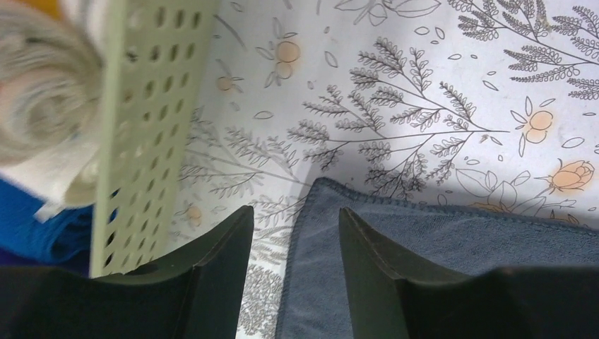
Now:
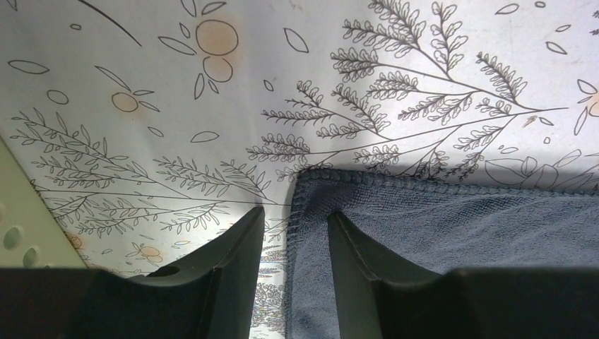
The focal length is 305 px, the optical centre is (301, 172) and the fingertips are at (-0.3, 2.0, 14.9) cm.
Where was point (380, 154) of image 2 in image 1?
[377, 149]
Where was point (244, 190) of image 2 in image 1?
[278, 164]
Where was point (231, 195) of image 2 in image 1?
[268, 167]
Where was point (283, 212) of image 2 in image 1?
[302, 192]
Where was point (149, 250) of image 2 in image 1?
[194, 211]
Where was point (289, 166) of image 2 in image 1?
[313, 148]
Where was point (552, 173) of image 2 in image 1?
[511, 191]
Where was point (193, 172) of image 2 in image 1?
[248, 142]
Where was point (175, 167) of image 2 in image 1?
[238, 135]
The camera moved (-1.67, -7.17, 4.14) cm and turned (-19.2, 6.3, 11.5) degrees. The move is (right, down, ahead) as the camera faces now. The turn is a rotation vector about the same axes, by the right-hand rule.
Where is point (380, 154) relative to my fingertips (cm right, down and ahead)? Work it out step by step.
Match in image 1: (377, 149)
Lens distortion: small
Corrected for the turn = (377, 149) rotated by (19.2, -6.3, -11.5) degrees = (330, 29)
Disparity in y = 29 - 154 = -125 px
Pixels from centre = 29 - 172 = -143 px
Depth = (focal length * move down - pixels from centre * move ahead) / disparity = (305 * (-7.17) - (-143) * 4.14) / (-125) = (-2186.85 - (-592.02)) / (-125) = -1594.83 / (-125) = 12.8 cm
Right of the camera = (x - centre x) * depth / focal length = (380 - 301) * 12.8 / 305 = 3.3 cm
Down from the camera = (y - centre y) * depth / focal length = (154 - 172) * 12.8 / 305 = -0.8 cm
From the fingertips = (right, down, depth) - fingertips = (3.3, -0.8, 12.8) - (-0.3, 2.0, 14.9) = (3.6, -2.8, -2.1) cm
If I closed now, would that point be between the fingertips? no
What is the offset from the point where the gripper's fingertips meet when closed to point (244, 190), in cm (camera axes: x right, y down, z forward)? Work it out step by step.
Match in image 1: (278, 164)
Lens distortion: small
Corrected for the turn = (278, 164) rotated by (19.2, -6.3, -11.5) degrees = (229, 65)
Disparity in y = 65 - 190 = -125 px
Pixels from centre = 65 - 172 = -107 px
Depth = (focal length * move down - pixels from centre * move ahead) / disparity = (305 * (-7.17) - (-107) * 4.14) / (-125) = (-2186.85 - (-442.98)) / (-125) = -1743.87 / (-125) = 14.0 cm
Right of the camera = (x - centre x) * depth / focal length = (244 - 301) * 14.0 / 305 = -2.6 cm
Down from the camera = (y - centre y) * depth / focal length = (190 - 172) * 14.0 / 305 = 0.8 cm
From the fingertips = (right, down, depth) - fingertips = (-2.6, 0.8, 14.0) - (-0.3, 2.0, 14.9) = (-2.3, -1.2, -0.9) cm
If I closed now, would that point be between the fingertips? maybe
